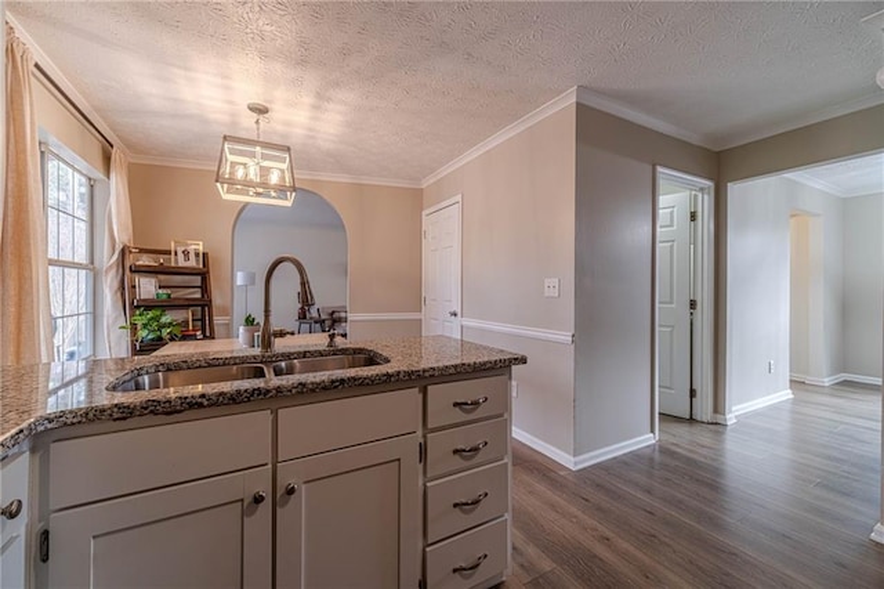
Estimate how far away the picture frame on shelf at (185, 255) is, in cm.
373.6
